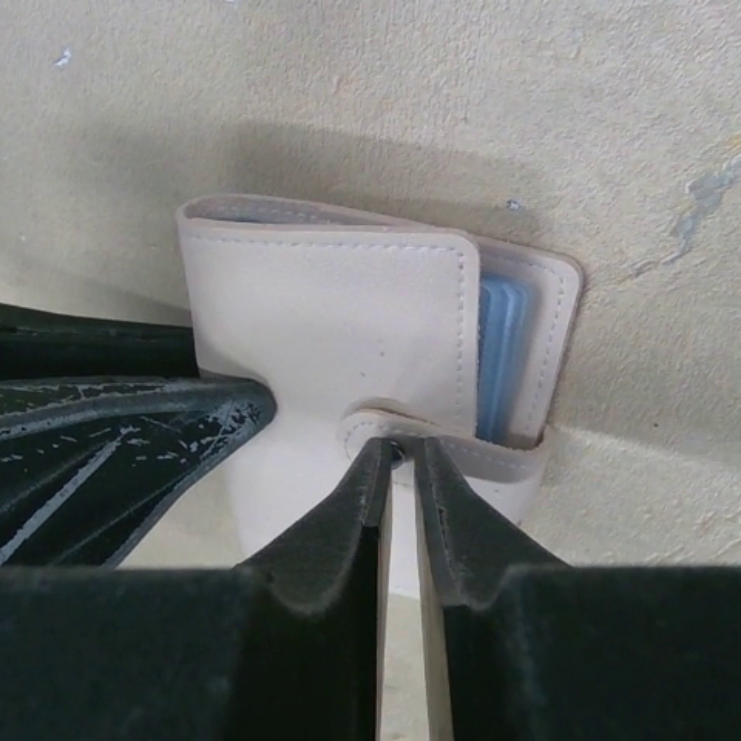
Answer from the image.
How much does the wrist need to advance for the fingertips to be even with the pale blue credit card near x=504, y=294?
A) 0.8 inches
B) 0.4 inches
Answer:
A
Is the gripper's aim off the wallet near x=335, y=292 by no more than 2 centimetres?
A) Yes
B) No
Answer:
B
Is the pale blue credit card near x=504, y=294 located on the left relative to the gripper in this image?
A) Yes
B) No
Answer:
B
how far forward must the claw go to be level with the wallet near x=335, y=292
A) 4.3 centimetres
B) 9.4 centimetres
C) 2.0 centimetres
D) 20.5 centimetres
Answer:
C
